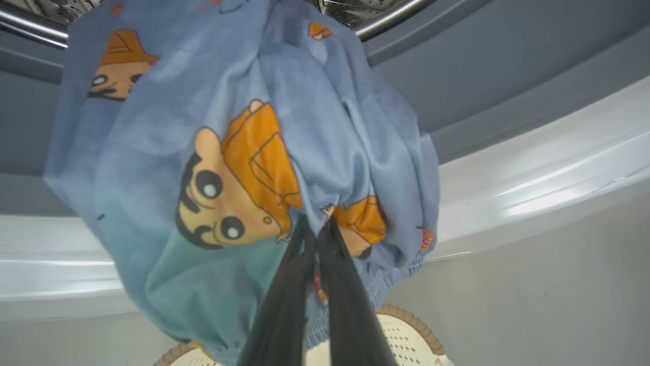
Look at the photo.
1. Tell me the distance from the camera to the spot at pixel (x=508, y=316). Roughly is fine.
About 34 cm
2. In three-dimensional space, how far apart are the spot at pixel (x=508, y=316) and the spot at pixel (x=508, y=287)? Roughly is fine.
About 4 cm
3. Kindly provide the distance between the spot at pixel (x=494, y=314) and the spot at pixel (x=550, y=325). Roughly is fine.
About 9 cm
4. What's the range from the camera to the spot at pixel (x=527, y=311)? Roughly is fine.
About 34 cm
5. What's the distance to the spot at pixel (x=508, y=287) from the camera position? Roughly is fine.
About 36 cm
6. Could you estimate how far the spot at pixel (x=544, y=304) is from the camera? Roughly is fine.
About 35 cm
